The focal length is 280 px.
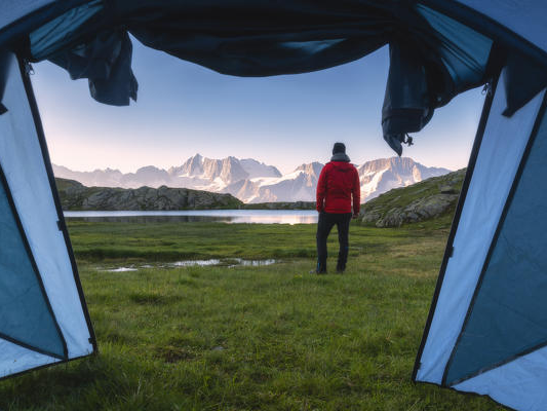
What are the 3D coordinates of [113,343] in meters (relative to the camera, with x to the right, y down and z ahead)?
(-2.27, 1.95, 3.88)

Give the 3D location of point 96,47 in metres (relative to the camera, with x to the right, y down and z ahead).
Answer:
(-1.72, -1.53, 2.68)

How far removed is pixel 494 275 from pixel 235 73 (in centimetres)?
343

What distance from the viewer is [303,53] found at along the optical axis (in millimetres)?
2944

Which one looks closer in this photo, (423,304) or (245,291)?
(423,304)

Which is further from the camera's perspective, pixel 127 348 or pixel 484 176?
pixel 127 348

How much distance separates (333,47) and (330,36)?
0.20 meters

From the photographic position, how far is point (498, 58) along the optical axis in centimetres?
247

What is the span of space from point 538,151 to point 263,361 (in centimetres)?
358

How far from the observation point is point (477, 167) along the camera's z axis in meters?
2.82

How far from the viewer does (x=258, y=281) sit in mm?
7879

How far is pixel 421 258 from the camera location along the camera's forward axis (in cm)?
1286

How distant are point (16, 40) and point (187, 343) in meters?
3.96

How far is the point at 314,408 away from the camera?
2.71m

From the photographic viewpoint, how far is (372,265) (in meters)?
11.1

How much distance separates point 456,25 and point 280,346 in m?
4.05

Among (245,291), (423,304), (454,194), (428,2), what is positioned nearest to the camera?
(428,2)

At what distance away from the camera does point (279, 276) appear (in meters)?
8.31

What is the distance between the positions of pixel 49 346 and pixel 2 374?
19.2 inches

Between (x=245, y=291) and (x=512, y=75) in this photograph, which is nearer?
(x=512, y=75)

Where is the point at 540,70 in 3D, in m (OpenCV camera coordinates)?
(2.08, -1.06, 2.27)

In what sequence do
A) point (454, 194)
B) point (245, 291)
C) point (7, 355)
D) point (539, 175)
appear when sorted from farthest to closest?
point (454, 194), point (245, 291), point (7, 355), point (539, 175)

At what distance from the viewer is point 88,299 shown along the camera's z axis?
19.8 ft
